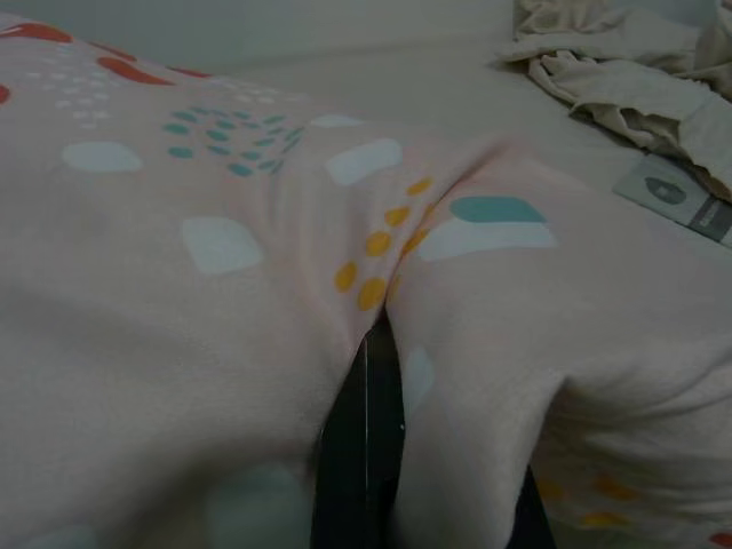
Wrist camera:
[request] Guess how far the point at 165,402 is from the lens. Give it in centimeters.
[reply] around 7.2 cm
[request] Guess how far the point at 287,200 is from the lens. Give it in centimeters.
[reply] around 12.2 cm
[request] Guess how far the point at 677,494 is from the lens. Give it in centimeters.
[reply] around 7.6 cm
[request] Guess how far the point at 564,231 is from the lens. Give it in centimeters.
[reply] around 9.8 cm
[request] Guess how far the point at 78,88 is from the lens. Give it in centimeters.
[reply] around 14.2 cm
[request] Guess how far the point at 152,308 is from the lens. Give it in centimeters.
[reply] around 8.3 cm
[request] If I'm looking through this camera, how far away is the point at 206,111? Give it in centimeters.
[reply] around 16.2 cm
